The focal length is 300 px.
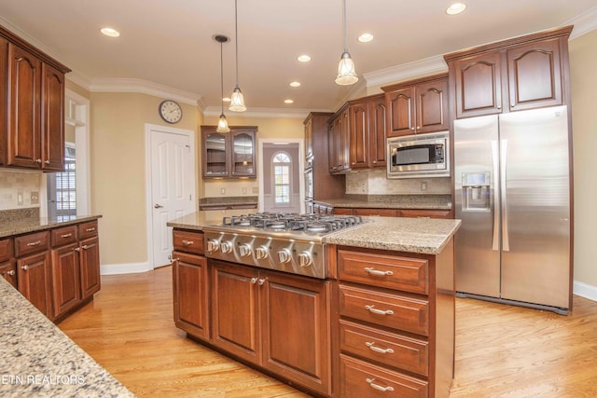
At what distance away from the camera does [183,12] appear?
2.72 m

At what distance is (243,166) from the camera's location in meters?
5.80

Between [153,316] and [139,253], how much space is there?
6.15ft

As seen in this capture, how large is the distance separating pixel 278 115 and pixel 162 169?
2.53 m

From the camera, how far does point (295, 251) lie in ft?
5.09

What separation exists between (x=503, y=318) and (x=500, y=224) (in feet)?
2.77

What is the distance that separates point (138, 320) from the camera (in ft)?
8.88

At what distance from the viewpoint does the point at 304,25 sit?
9.87 feet

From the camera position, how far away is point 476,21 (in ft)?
9.84

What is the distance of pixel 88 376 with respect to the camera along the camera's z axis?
1.50 feet

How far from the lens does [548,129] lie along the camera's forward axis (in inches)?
105

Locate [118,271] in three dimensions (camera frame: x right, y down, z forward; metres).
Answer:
(-2.52, 1.02, 4.27)

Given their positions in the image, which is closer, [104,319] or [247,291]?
[247,291]

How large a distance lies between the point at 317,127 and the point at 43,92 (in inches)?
148

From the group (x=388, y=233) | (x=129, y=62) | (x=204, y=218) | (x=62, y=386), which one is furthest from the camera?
(x=129, y=62)

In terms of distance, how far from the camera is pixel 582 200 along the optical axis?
3.04 m

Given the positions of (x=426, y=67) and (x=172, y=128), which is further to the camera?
(x=172, y=128)

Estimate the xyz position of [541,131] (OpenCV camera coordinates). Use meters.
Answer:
(2.16, -0.60, 2.70)

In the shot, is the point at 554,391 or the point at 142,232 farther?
the point at 142,232

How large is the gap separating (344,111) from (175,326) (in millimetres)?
3528

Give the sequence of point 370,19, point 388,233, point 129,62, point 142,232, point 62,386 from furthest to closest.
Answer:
point 142,232 → point 129,62 → point 370,19 → point 388,233 → point 62,386

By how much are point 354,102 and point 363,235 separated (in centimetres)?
316

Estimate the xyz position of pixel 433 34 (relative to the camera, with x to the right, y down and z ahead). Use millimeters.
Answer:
(1429, -1741, 3225)
